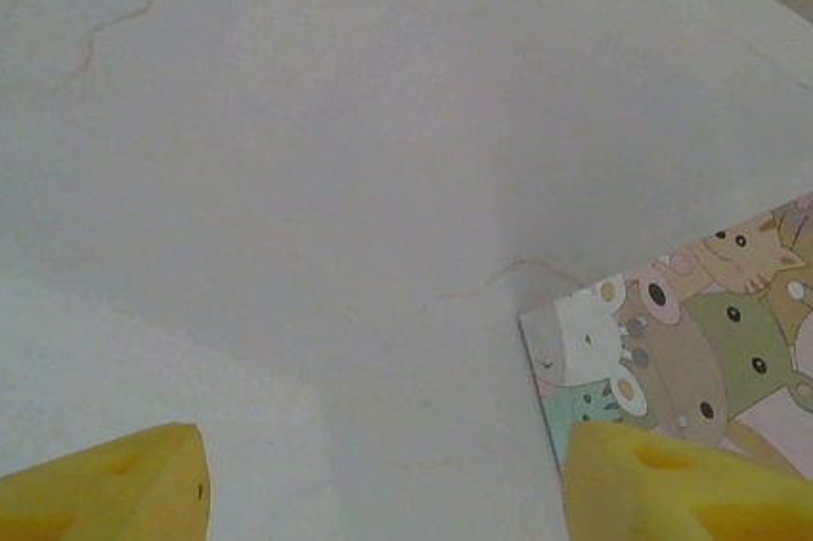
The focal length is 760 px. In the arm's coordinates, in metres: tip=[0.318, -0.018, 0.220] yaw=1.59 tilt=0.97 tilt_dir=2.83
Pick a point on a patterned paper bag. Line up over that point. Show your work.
Patterned paper bag: at (804, 325)
Spot straight below the gripper: (136, 512)
Offset right in the picture: about 0.168 m
Offset up in the picture: about 0.048 m
Picture right, in the arm's axes = (cos(yaw), sin(yaw)) = (cos(1.59), sin(1.59)) = (-0.019, 1.000)
Picture up, in the arm's axes = (-sin(yaw), cos(yaw)) = (-1.000, -0.019)
Move = offset right * picture right + offset up * picture up = 0.168 * (-0.019, 1.000) + 0.048 * (-1.000, -0.019) = (-0.051, 0.167) m
Goal = tip + move = (0.318, -0.018) + (-0.051, 0.167) = (0.267, 0.149) m
Length of the move = sqrt((-0.051)^2 + 0.167^2) = 0.175 m
Already lined up (within 0.02 m)? 0.175 >= 0.02, so no
